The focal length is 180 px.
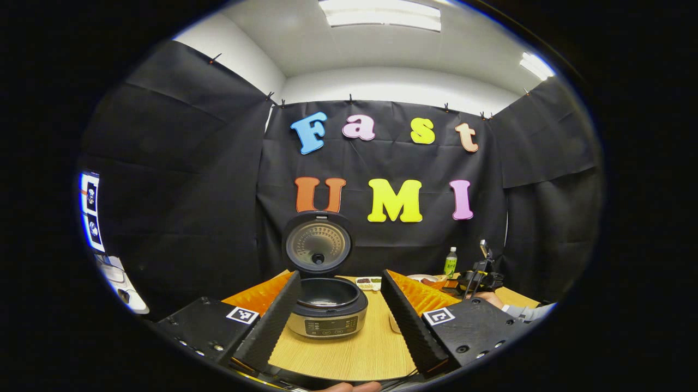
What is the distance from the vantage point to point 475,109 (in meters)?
1.122

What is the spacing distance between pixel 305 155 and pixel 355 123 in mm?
420

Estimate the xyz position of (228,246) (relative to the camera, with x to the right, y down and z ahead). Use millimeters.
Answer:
(-680, 302, 770)

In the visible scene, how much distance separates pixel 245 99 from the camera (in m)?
0.781

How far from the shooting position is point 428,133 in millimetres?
1043

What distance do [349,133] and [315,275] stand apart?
96.9 cm

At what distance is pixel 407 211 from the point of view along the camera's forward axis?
3.295 feet

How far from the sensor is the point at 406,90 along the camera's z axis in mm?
1459

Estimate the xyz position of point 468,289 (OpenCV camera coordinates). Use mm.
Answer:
(249, 213, 247)

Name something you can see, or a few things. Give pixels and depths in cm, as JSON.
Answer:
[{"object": "rice cooker", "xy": [327, 312], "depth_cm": 30.1}]

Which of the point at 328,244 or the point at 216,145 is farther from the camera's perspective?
the point at 216,145

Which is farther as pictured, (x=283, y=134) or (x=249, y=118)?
(x=283, y=134)

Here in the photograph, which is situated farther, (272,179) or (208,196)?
(272,179)

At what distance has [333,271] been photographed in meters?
0.500

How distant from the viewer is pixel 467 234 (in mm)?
927

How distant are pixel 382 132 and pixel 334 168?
0.437 metres

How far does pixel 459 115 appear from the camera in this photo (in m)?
1.041

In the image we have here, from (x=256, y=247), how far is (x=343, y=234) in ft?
2.528
